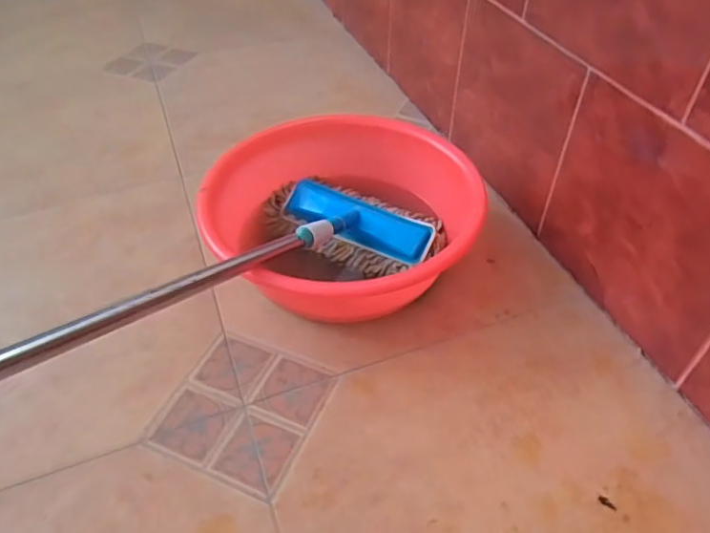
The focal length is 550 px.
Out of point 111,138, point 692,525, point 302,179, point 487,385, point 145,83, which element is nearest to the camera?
point 692,525

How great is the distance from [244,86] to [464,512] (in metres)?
0.967

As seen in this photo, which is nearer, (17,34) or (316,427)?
(316,427)

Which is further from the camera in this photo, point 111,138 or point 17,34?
point 17,34

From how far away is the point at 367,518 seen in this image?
0.577m

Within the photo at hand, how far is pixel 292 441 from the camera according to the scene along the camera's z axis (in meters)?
0.635

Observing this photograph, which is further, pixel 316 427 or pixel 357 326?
pixel 357 326

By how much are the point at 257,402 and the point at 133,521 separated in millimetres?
176

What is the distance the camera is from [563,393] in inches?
26.59

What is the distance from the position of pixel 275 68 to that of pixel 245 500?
96.4 centimetres

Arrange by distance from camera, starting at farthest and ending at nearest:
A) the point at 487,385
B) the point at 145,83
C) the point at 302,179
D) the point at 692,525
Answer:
1. the point at 145,83
2. the point at 302,179
3. the point at 487,385
4. the point at 692,525

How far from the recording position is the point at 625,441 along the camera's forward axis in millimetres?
630

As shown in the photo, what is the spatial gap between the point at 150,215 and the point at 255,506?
518 mm

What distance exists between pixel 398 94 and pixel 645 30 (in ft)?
2.114

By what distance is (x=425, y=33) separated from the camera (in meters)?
1.034

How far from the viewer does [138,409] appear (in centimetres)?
66.4

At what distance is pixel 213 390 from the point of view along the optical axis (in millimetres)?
684

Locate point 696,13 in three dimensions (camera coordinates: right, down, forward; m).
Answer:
(0.333, -0.246, 0.535)

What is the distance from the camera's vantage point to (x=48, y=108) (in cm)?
121.1

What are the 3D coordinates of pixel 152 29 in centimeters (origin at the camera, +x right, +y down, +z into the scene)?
(-51.0, -59.7, 140.7)

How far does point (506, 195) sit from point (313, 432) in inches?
20.17

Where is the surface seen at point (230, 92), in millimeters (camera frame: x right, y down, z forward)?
(-265, -371, 1187)

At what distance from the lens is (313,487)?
1.974ft
